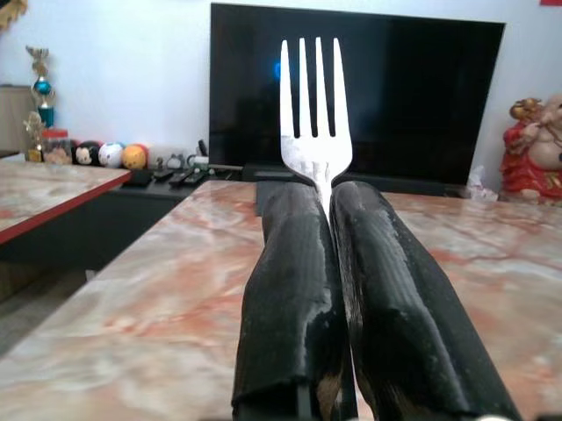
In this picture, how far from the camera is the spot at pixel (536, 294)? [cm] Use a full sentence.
The distance from the camera to the spot at pixel (536, 294) is 44.7 cm.
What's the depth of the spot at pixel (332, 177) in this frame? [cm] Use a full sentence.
From where the picture was taken, the spot at pixel (332, 177) is about 11.4 cm away.
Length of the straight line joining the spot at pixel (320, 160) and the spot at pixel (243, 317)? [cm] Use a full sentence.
A straight line from the spot at pixel (320, 160) to the spot at pixel (243, 317) would be 6.8 cm long.
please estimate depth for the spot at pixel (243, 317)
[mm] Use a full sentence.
The camera is separated from the spot at pixel (243, 317) by 64 mm.
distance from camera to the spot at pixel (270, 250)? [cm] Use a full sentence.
From the lens, the spot at pixel (270, 250) is about 7.1 cm away.
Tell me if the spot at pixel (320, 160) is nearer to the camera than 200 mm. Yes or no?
yes
